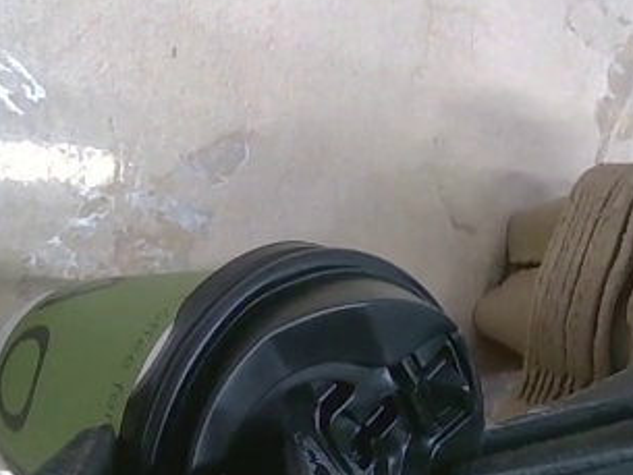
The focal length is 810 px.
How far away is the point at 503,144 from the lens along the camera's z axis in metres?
0.373

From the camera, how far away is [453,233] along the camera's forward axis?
0.353 metres

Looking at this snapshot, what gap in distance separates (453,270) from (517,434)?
0.170m

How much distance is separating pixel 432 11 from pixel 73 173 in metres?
0.170

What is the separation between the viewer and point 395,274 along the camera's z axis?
0.162 metres

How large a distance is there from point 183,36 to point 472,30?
14.5cm

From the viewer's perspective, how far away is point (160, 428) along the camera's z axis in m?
0.129

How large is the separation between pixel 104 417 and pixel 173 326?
24 millimetres

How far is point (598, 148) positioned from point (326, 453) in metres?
0.325

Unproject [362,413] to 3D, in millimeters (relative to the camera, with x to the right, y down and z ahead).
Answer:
(8, 33, 150)

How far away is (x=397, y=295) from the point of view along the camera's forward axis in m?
0.153

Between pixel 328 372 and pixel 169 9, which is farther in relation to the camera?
pixel 169 9

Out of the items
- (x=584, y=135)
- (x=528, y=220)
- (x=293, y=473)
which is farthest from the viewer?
(x=584, y=135)

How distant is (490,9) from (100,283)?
23.0 cm

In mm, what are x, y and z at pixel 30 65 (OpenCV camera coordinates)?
(-80, -48, 224)

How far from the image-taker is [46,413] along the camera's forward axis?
0.170 meters

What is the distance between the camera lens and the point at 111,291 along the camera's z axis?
18.4 cm

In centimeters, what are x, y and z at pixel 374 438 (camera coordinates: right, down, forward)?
(1.1, 3.9, 15.3)

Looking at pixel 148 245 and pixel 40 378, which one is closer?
pixel 40 378

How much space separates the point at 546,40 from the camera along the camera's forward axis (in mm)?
391

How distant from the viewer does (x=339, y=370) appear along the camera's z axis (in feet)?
0.476

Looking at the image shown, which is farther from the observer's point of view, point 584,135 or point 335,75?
point 584,135

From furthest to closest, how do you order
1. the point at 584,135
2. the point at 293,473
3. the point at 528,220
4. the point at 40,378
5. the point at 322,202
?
the point at 584,135
the point at 528,220
the point at 322,202
the point at 40,378
the point at 293,473
